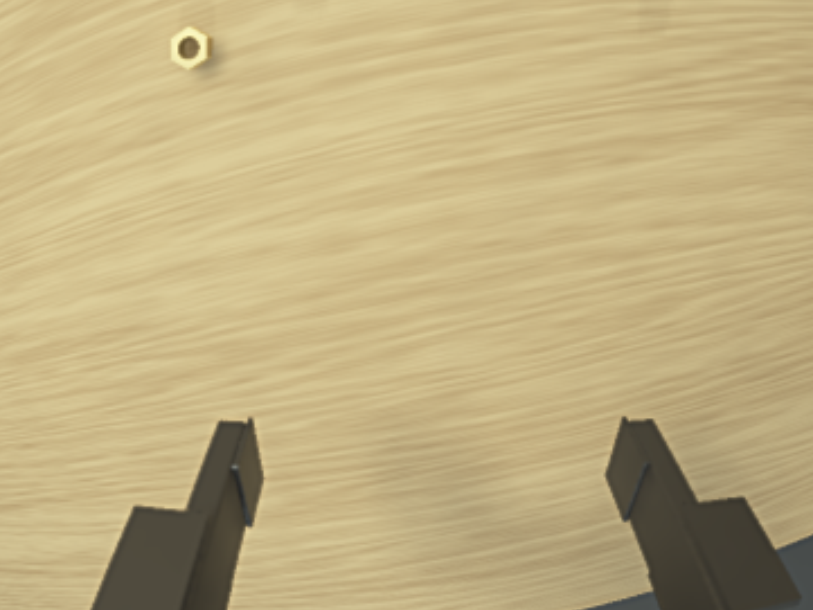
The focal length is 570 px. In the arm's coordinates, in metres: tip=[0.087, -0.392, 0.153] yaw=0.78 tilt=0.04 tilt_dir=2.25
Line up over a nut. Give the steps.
Nut: at (183, 39)
Going straight down, the gripper lands at: (426, 330)
Gap right in the picture ≈ -0.086 m
Gap up in the picture ≈ 0.112 m
Picture right, in the arm's axes = (cos(yaw), sin(yaw)) = (cos(0.78), sin(0.78)) = (0.711, 0.703)
Picture up, in the arm's axes = (-sin(yaw), cos(yaw)) = (-0.703, 0.711)
Move = gap right * picture right + gap up * picture up = -0.086 * (0.711, 0.703) + 0.112 * (-0.703, 0.711) = (-0.140, 0.019) m
Goal = tip + move = (0.087, -0.392) + (-0.140, 0.019) = (-0.053, -0.373) m
Distance to move = sqrt((-0.140)^2 + 0.019^2) = 0.141 m
Lined up already (within 0.02 m)? 0.141 >= 0.02, so no
